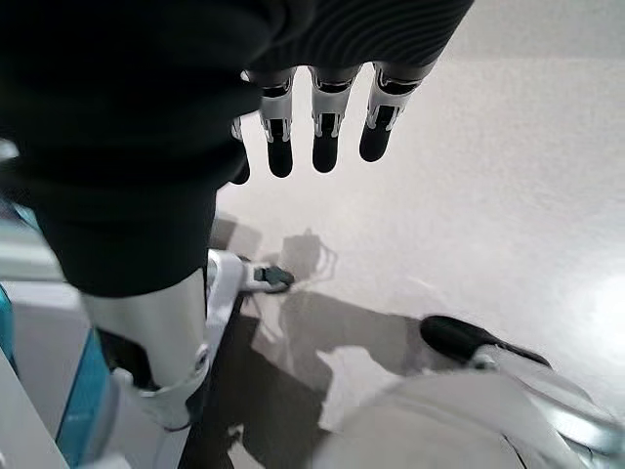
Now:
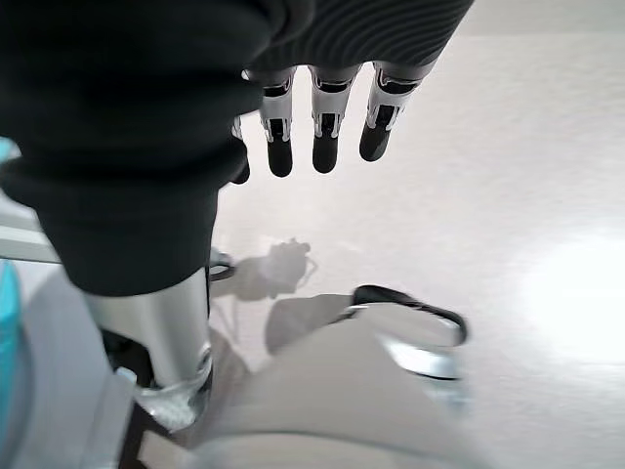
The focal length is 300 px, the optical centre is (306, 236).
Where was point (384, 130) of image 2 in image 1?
on the gripper
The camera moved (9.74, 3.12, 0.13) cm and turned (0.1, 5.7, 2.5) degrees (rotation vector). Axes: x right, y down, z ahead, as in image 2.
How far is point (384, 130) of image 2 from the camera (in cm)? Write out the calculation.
Same point in image 1: it moves with the camera, so can't triangulate
Estimated depth ≈ 14.4 cm
